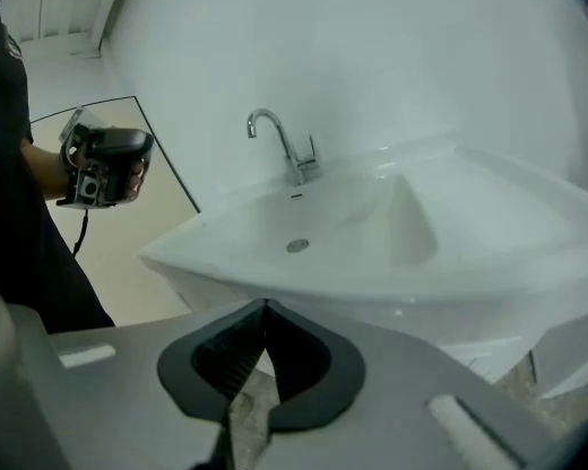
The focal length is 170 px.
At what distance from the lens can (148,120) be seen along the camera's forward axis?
29.85 inches

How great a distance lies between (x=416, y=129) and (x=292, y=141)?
0.402m

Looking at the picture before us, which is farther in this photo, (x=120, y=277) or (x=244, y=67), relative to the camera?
(x=120, y=277)

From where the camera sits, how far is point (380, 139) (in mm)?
450

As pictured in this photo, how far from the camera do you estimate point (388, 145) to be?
1.477 ft

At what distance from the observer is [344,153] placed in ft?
1.695

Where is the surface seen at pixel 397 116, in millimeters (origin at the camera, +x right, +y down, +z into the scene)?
(309, -326, 394)

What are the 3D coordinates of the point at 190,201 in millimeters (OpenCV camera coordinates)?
(-665, -207, 964)

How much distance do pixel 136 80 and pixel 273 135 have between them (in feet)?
4.071

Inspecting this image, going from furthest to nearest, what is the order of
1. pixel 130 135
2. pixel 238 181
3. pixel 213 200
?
pixel 213 200, pixel 238 181, pixel 130 135

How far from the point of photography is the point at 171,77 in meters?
0.543

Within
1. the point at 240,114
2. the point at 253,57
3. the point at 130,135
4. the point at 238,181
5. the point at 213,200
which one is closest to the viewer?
the point at 130,135

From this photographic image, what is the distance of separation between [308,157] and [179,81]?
811 mm

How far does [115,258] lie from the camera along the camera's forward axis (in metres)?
0.589

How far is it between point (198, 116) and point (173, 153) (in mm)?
358

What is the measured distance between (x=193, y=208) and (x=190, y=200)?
0.057 meters

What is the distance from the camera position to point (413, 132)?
0.401m

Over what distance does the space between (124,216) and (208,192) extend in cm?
49.5

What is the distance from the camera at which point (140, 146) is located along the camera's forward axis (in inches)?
5.41

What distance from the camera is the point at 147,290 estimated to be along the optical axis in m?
0.691

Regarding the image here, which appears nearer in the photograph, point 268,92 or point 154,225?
point 268,92

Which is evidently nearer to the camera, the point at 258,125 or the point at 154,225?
the point at 258,125

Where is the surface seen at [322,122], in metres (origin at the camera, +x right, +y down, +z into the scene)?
(0.102, -0.359, 0.485)
